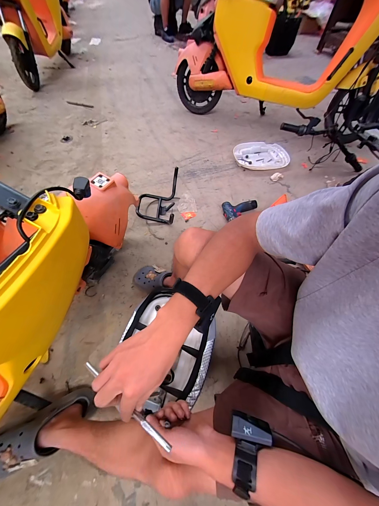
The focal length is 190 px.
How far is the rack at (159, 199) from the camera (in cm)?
96.7
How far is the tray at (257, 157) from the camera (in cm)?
124.7
